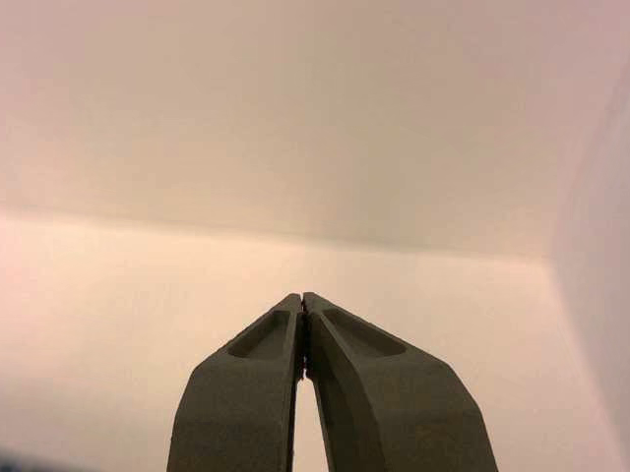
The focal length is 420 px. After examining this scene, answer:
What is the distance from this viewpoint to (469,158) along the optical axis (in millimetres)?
464

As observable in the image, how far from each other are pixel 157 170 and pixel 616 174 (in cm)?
49.2

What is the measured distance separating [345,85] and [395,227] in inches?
7.37

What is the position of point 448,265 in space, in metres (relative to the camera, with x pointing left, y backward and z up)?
(-0.162, -0.529, -0.036)

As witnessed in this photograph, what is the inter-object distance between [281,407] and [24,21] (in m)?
0.53

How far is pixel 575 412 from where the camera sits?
1.280ft

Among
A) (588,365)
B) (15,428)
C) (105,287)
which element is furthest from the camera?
(105,287)

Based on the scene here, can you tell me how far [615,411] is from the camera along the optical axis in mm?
388

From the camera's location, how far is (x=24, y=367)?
15.67 inches

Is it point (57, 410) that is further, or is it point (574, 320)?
point (574, 320)

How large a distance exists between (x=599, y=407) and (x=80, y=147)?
2.040 ft

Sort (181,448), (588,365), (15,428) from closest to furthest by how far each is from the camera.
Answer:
(181,448) → (15,428) → (588,365)

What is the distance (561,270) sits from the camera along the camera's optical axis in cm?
49.7

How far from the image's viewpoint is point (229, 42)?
40.9 centimetres

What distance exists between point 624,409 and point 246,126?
0.45 metres

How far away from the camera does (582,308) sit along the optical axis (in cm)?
45.8

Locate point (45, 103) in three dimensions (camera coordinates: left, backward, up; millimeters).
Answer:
(324, -474, 160)

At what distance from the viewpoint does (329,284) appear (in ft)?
1.64

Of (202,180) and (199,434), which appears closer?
(199,434)

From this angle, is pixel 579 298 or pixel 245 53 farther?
pixel 579 298

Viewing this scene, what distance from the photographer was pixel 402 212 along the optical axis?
1.680ft

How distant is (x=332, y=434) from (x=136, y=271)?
1.509ft

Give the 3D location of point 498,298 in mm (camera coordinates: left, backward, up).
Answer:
(-206, -491, -71)
